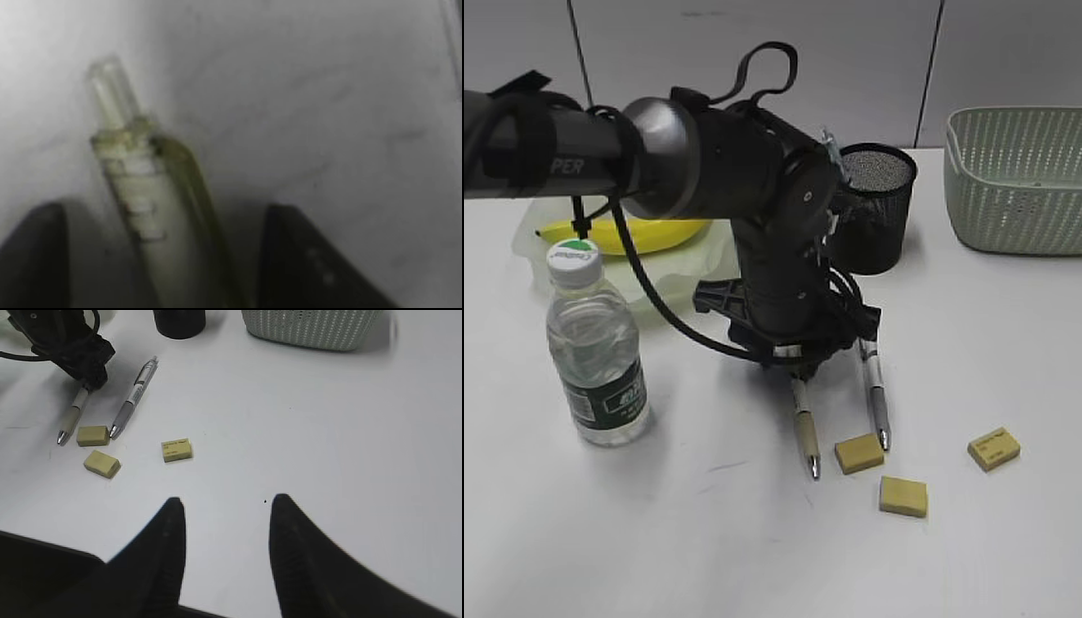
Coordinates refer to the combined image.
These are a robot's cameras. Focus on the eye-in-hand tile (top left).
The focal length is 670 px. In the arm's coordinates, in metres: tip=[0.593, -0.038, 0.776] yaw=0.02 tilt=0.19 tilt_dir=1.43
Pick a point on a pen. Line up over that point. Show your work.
Pen: pixel (169, 242)
Where the gripper would land: (161, 251)
Error right in the picture ≈ 0.002 m
Error up in the picture ≈ 0.004 m
Picture right, in the arm's axes = (cos(yaw), sin(yaw)) = (cos(0.02), sin(0.02)) = (1.000, 0.020)
Picture up, in the arm's axes = (-sin(yaw), cos(yaw)) = (-0.020, 1.000)
Move = error right × picture right + error up × picture up = 0.002 × (1.000, 0.020) + 0.004 × (-0.020, 1.000) = (0.002, 0.004) m
New position = tip + move = (0.593, -0.038) + (0.002, 0.004) = (0.595, -0.034) m
Distance to move = √(0.002² + 0.004²) = 0.004 m
Lined up already (within 0.02 m)? 0.004 < 0.02, so yes
